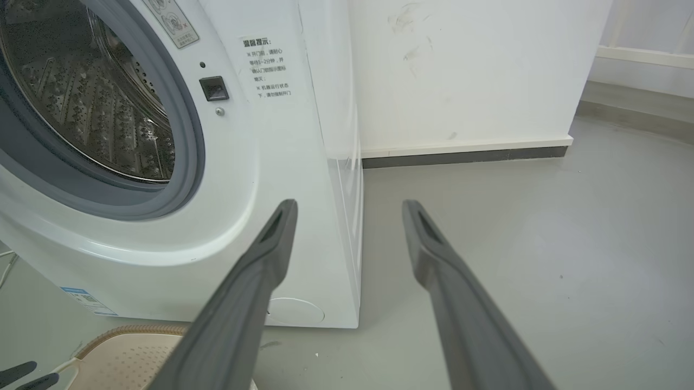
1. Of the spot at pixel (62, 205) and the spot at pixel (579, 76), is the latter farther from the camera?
Yes.
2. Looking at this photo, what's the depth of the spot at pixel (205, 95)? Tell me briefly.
Estimated at 25.7 cm.
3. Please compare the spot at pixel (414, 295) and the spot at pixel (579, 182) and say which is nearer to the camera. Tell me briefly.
Should be the spot at pixel (414, 295).
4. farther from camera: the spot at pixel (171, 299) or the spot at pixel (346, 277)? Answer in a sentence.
That's the spot at pixel (171, 299).
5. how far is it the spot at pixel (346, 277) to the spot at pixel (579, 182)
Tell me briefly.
About 80.9 cm apart.
